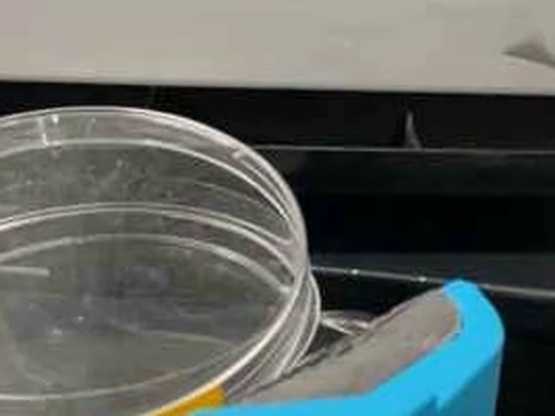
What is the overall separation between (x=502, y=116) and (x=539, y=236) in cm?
3.5

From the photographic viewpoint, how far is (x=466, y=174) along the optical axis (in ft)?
0.773

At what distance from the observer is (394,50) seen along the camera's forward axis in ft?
0.770

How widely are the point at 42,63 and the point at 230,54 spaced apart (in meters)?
0.046

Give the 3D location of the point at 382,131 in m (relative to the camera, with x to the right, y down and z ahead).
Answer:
(0.028, -0.021, 0.249)

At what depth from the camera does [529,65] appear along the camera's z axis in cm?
23.7

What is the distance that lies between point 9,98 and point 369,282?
0.105m

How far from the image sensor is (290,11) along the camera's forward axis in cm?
22.9

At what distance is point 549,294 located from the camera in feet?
0.759

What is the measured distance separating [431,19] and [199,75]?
2.37 inches

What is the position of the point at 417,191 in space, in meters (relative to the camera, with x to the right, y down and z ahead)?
(0.036, -0.004, 0.239)

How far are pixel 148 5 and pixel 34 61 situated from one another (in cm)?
3.2

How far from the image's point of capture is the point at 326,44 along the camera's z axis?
0.233 meters

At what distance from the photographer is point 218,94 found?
247 mm

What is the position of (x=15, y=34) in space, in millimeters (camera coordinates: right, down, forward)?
(-63, -42, 230)

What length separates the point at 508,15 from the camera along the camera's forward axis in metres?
0.231

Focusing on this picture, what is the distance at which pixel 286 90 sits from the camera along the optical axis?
247 mm

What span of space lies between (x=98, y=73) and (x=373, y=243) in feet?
0.277
